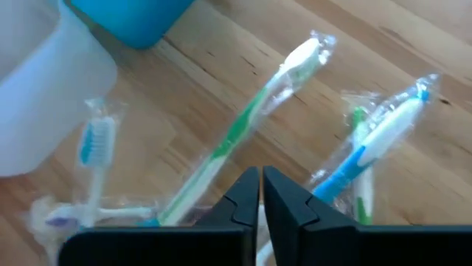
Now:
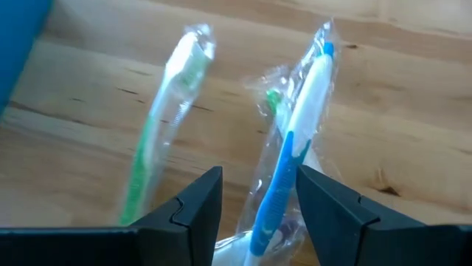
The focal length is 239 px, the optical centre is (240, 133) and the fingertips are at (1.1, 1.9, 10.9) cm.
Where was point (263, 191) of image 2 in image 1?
[320, 180]
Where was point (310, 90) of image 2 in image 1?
[394, 121]
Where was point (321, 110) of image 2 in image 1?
[396, 140]
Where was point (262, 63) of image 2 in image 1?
[359, 83]
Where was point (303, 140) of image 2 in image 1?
[370, 156]
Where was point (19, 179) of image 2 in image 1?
[152, 93]
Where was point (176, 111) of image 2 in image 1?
[280, 94]
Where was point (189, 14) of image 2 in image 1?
[320, 22]
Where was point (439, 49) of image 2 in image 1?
out of view
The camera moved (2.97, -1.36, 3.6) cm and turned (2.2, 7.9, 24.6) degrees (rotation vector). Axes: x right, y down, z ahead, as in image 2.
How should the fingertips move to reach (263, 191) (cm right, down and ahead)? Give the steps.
Match in image 1: (320, 180)
Lens distortion: small
With the camera's turn undone = (320, 180) rotated by (-2.2, -7.9, -24.6) degrees = (300, 158)
Disparity in x = 300 − 263 = 37 px
Pixels from centre = 300 − 240 = 60 px
Depth = (focal length × move right − pixels from centre × move ahead) ÷ disparity = (239 × 2.97 − 60 × 3.6) ÷ 37 = (709.83 − 216) ÷ 37 = 493.83 ÷ 37 = 13.3 cm
Right of the camera = (x − centre x) × depth ÷ focal length = (263 − 240) × 13.3 ÷ 239 = 1.3 cm
Down from the camera = (y − centre y) × depth ÷ focal length = (191 − 133) × 13.3 ÷ 239 = 3.2 cm
Offset = (right, down, depth) − fingertips = (1.3, 3.2, 13.3) − (1.1, 1.9, 10.9) = (0.2, 1.3, 2.4) cm
Between the fingers? no
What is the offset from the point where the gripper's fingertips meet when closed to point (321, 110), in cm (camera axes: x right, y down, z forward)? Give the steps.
Match in image 1: (396, 140)
Lens distortion: small
With the camera's turn undone = (396, 140) rotated by (-2.2, -7.9, -24.6) degrees = (345, 94)
Disparity in x = 345 − 321 = 24 px
Pixels from centre = 345 − 240 = 105 px
Depth = (focal length × move right − pixels from centre × move ahead) ÷ disparity = (239 × 2.97 − 105 × 3.6) ÷ 24 = (709.83 − 378) ÷ 24 = 331.83 ÷ 24 = 13.8 cm
Right of the camera = (x − centre x) × depth ÷ focal length = (321 − 240) × 13.8 ÷ 239 = 4.7 cm
Down from the camera = (y − centre y) × depth ÷ focal length = (110 − 133) × 13.8 ÷ 239 = -1.3 cm
Offset = (right, down, depth) − fingertips = (4.7, -1.3, 13.8) − (1.1, 1.9, 10.9) = (3.6, -3.2, 2.9) cm
Between the fingers? no
